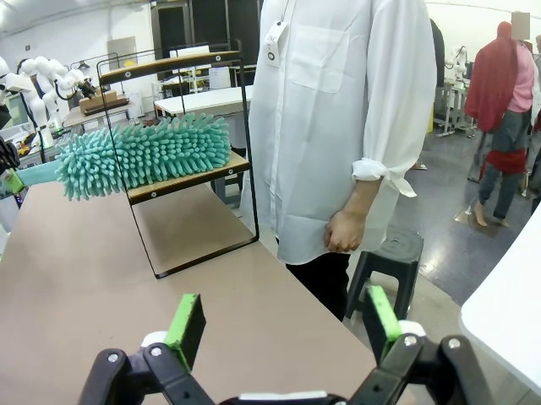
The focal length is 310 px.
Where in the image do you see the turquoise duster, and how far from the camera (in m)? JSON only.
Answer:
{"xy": [144, 155], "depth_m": 0.440}

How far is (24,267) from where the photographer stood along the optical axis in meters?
0.521

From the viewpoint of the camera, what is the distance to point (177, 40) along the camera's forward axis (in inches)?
219.41

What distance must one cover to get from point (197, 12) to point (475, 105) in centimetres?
596.7

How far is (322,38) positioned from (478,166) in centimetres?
263.7

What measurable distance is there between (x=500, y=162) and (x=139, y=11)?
643.2 centimetres

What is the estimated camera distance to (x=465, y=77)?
11.078ft

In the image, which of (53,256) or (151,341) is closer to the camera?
(151,341)

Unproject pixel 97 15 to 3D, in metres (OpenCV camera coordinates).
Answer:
(-3.360, -3.806, 4.369)

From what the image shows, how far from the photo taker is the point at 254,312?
0.430 meters

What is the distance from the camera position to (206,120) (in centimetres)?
48.9

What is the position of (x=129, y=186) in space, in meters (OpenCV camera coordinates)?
(-0.218, -0.038, 0.438)

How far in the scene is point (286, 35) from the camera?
58.7 centimetres

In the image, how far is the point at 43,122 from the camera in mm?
1854

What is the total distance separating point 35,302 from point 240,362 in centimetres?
41.3

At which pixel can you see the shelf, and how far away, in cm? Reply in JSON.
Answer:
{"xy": [204, 177], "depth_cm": 47.3}

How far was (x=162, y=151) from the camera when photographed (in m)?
0.451

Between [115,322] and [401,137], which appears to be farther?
[401,137]

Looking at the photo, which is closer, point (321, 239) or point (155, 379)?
point (155, 379)
